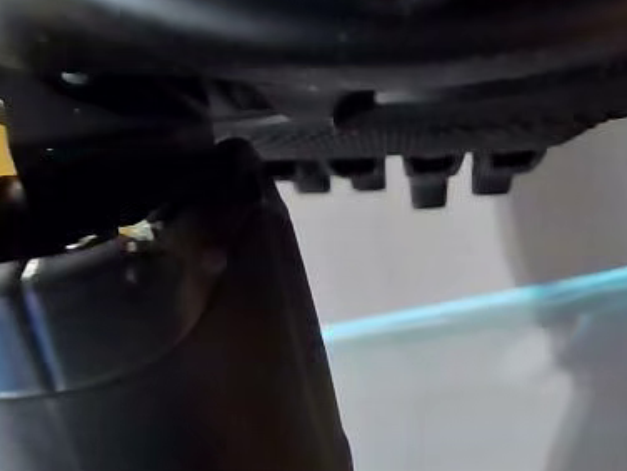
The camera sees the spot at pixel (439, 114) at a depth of 0.073 meters.
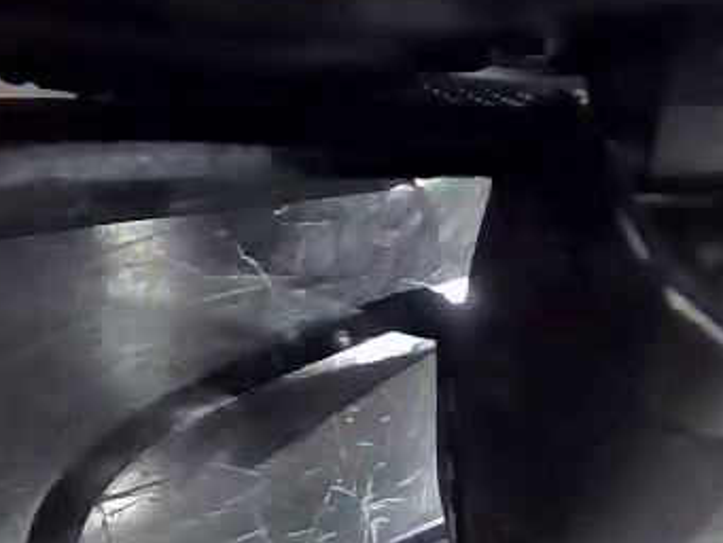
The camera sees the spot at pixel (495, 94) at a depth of 0.066 meters.
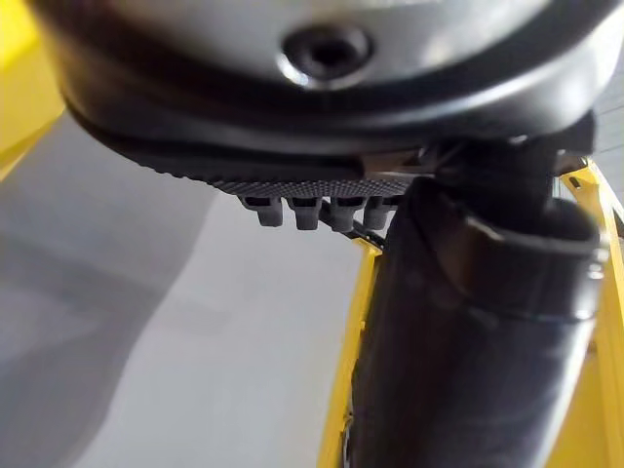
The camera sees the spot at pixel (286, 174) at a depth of 0.062 meters.
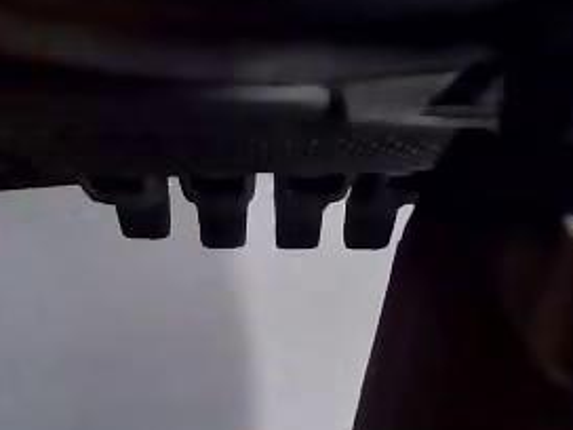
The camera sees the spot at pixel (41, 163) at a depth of 0.062 meters.
